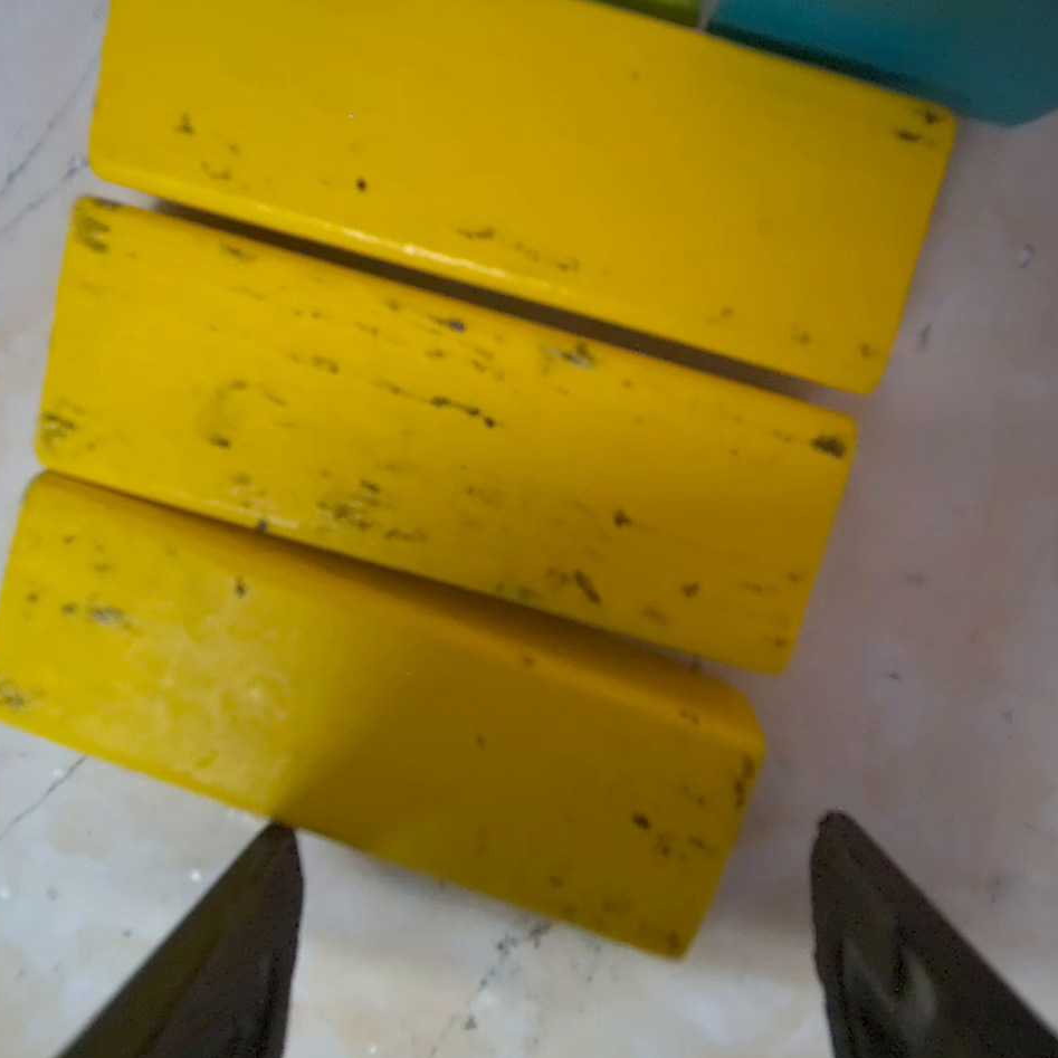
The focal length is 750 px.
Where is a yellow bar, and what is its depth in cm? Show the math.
Pixel: (365, 95)
Edges: (108, 22), (918, 251)
Size in the image = √((918 - 108)² + (251 - 22)²) = 842 px
True size ≈ 9.0 cm
Distance from the camera = focal length · true size / size in the image = 750 · 9.0 / 842 = 8.0 cm
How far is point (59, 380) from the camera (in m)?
0.085
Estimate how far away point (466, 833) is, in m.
0.091
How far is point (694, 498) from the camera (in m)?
0.086
